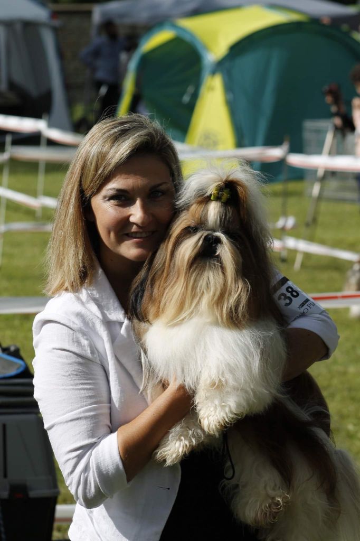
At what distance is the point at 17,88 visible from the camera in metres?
17.2

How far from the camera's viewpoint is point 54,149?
748cm

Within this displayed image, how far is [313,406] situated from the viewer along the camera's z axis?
6.72ft

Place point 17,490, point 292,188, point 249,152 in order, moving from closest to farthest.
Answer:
point 17,490, point 249,152, point 292,188

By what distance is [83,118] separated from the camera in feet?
55.3

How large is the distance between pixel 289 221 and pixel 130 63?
7714 millimetres

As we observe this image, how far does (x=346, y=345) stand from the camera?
5547 mm

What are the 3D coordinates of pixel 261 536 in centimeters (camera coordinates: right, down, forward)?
(21, 70, 194)

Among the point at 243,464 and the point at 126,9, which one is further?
the point at 126,9

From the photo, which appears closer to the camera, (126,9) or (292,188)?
(292,188)

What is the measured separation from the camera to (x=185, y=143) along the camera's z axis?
1259cm

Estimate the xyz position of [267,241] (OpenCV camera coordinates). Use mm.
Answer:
(225, -74, 1889)

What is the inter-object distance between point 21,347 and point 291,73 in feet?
29.9

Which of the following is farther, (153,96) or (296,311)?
(153,96)

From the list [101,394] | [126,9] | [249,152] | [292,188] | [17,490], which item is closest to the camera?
[101,394]

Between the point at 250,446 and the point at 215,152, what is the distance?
5.83 metres

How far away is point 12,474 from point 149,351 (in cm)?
81

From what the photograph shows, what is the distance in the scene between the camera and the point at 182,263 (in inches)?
69.4

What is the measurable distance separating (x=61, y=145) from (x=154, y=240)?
13689 mm

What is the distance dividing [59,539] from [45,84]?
15307 mm

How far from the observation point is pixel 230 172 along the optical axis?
1862mm

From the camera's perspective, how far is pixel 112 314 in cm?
186

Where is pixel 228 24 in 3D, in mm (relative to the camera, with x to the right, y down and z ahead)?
(849, -4274, 12852)
